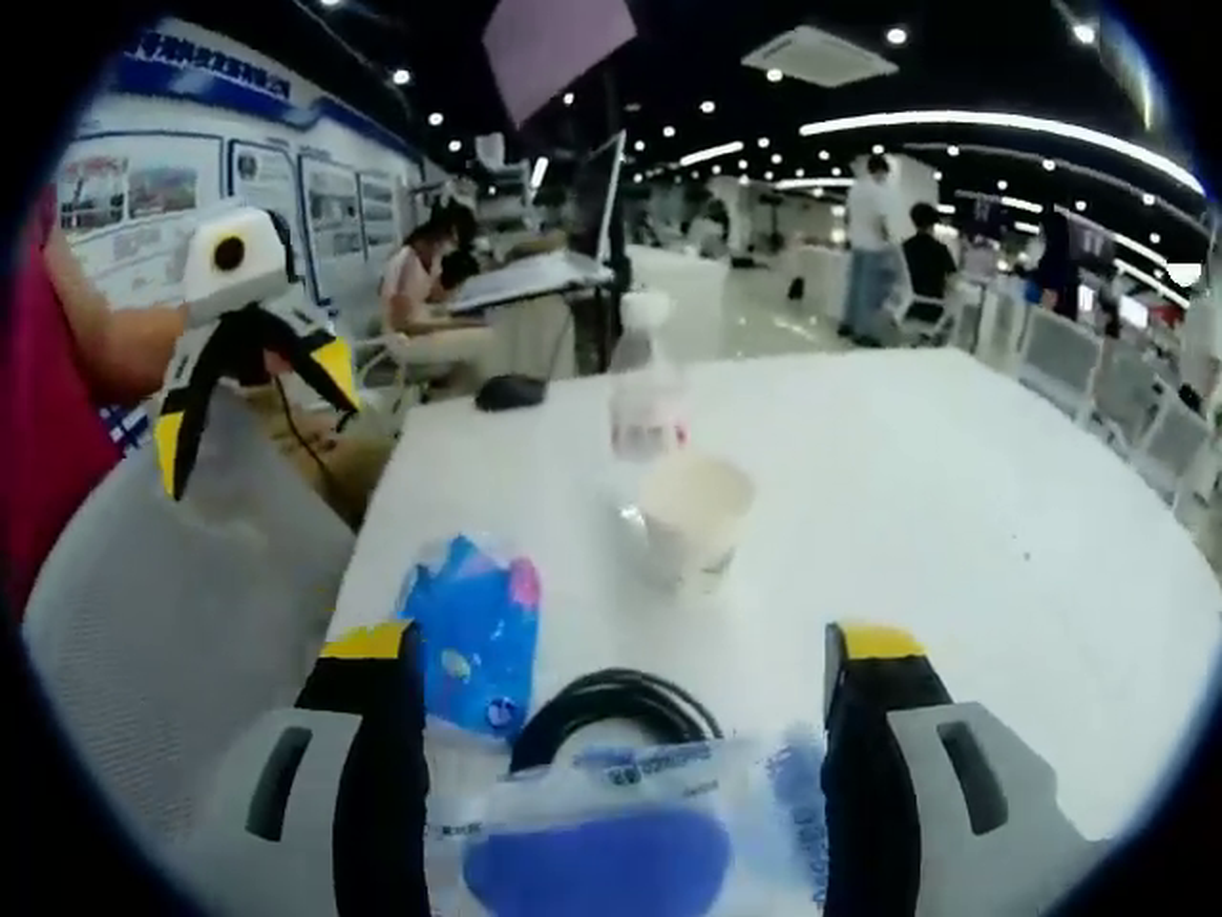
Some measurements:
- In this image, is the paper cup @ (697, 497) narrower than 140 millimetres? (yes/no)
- yes
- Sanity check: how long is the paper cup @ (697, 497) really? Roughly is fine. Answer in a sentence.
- Lengthwise, the paper cup @ (697, 497) comes in at around 8 centimetres.
